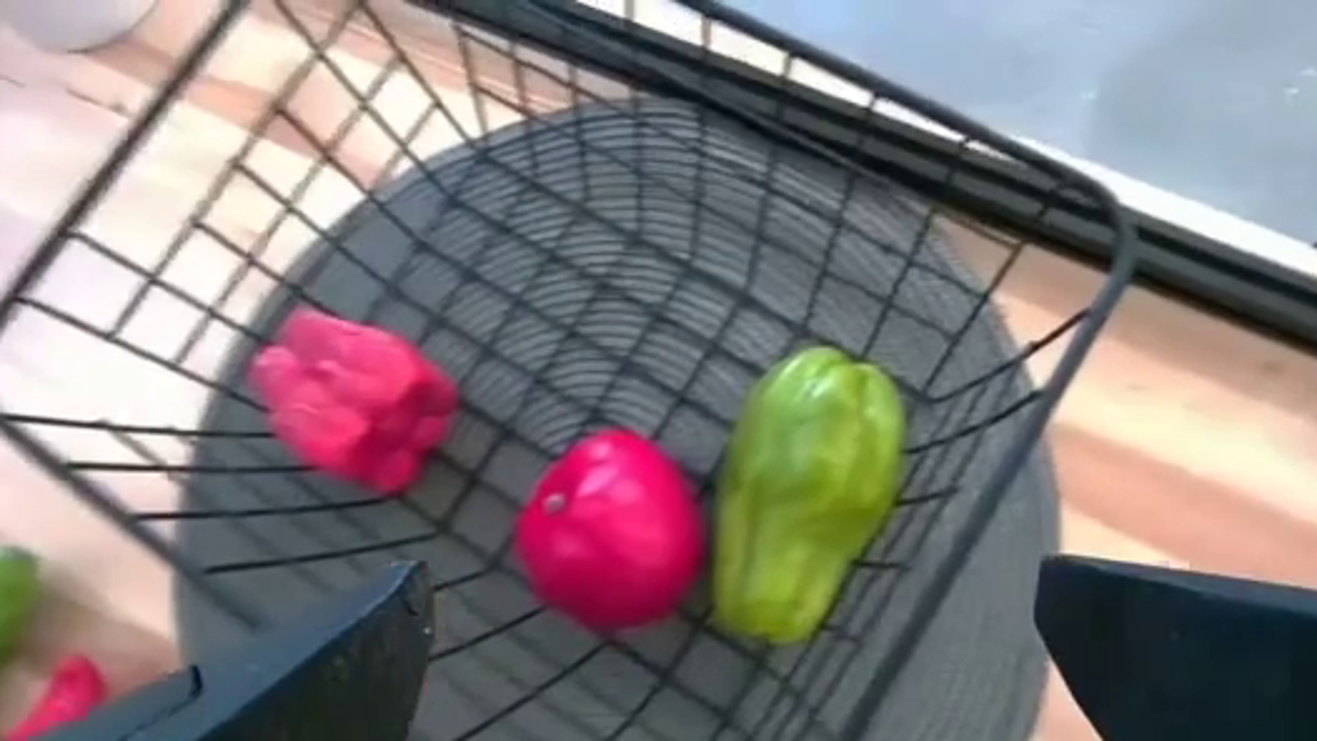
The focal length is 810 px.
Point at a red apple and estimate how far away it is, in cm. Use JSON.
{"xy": [609, 529], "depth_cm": 27.4}
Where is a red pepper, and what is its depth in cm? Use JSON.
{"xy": [356, 401], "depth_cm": 30.3}
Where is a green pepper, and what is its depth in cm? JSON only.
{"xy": [807, 489], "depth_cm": 26.8}
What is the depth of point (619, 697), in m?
0.325
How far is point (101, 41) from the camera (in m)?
0.423
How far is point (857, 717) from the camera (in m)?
0.194
